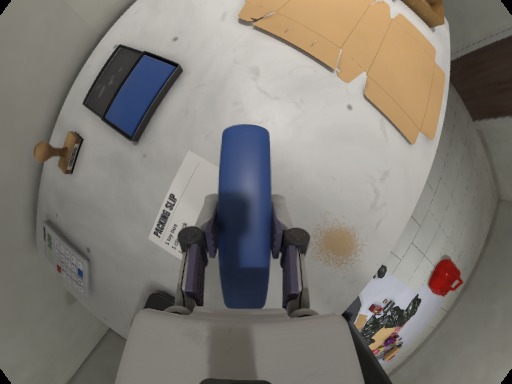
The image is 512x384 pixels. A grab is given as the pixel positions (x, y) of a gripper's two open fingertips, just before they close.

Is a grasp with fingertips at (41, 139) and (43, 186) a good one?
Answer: No

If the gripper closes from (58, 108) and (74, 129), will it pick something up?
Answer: No

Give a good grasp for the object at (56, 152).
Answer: [[46, 171], [59, 132]]

